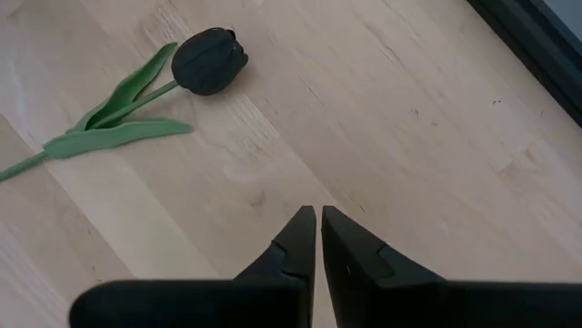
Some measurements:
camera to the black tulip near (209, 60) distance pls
around 0.171 metres
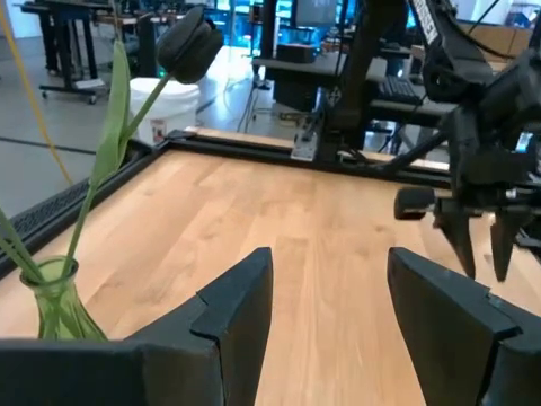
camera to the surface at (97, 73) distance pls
around 4.803 metres
